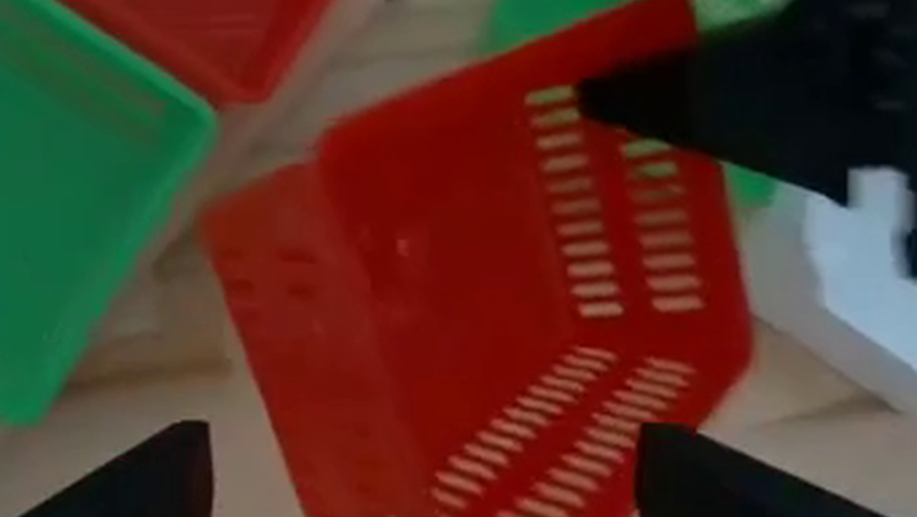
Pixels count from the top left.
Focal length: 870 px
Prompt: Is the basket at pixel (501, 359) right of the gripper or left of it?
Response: That's right.

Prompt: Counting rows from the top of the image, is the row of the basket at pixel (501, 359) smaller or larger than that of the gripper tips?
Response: The row number is smaller for the basket at pixel (501, 359).

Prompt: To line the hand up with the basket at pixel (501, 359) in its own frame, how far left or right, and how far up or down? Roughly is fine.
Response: The gripper should go 0.03 metres to the right and 0.05 metres down.

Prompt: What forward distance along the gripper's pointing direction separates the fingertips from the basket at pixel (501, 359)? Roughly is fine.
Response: 0.15 metres more.

